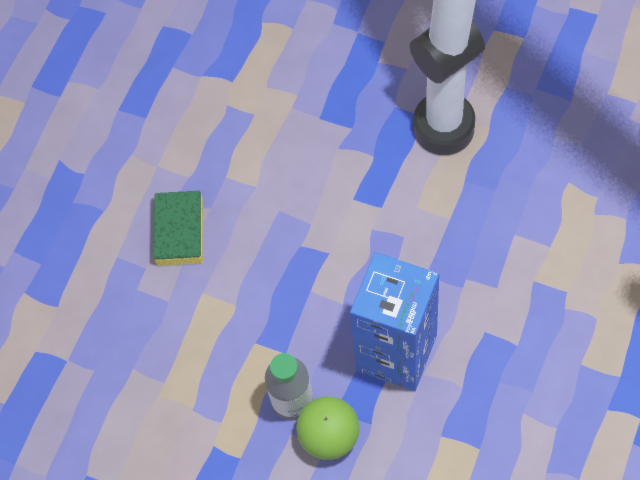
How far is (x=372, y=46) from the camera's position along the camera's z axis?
187.5 cm

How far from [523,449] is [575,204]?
0.32 meters

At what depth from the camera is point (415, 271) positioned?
1.53m

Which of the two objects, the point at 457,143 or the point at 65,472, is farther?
the point at 457,143

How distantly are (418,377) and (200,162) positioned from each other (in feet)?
1.34

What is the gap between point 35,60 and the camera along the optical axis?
6.228 ft

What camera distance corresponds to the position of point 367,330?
1544mm

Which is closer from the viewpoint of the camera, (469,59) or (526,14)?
(469,59)

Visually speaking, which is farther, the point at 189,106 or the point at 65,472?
the point at 189,106

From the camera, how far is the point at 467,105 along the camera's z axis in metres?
1.79

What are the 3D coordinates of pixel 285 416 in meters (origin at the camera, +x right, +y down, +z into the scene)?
(-0.041, 0.207, 1.657)

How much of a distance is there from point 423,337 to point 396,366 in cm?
6.2

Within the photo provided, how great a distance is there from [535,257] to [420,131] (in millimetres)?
215

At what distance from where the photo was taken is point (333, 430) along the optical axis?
5.228 ft

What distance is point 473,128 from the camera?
178.2cm

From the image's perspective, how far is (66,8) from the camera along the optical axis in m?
1.93

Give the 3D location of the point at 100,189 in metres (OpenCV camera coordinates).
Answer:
(-0.282, -0.065, 1.812)
